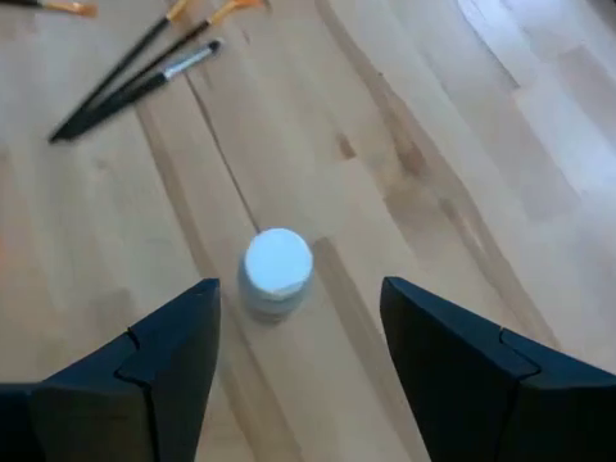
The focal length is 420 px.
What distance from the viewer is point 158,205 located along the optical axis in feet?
0.880

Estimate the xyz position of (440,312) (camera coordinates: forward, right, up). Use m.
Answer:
(0.087, 0.027, -0.016)

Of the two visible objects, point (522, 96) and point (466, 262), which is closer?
point (466, 262)

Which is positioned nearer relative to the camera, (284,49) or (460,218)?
(460,218)

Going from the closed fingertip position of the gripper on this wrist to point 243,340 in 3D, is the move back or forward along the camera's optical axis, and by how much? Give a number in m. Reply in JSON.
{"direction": "forward", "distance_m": 0.140}

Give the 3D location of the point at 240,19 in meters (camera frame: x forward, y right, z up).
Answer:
(0.323, -0.053, 0.166)

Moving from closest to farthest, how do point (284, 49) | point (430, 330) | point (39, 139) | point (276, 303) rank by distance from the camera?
point (430, 330)
point (276, 303)
point (39, 139)
point (284, 49)

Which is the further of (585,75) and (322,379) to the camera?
(585,75)

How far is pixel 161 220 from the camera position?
266 millimetres

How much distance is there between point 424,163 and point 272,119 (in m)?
0.112

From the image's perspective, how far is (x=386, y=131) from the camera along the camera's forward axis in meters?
0.307

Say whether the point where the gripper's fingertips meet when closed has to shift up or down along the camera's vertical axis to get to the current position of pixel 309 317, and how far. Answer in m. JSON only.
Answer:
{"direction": "down", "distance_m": 0.035}

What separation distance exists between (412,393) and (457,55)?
311 millimetres

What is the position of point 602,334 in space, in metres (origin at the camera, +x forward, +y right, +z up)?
(0.279, 0.185, -0.065)

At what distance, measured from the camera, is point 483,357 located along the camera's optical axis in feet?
0.230

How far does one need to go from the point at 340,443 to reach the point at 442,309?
18.3cm

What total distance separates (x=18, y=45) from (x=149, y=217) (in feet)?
0.576

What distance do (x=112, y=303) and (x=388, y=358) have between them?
0.561 ft

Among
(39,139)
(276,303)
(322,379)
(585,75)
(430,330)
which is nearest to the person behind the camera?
(430,330)

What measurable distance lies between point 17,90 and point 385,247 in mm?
283

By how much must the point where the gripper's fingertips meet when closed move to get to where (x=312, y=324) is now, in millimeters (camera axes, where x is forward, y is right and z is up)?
(148, 2, -39)

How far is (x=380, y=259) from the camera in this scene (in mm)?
276

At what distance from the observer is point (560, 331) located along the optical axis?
10.86 inches

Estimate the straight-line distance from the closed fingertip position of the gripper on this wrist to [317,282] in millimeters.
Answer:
157

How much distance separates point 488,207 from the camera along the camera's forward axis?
29.7cm

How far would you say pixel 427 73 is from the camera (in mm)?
327

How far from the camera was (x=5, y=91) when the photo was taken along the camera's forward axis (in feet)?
0.918
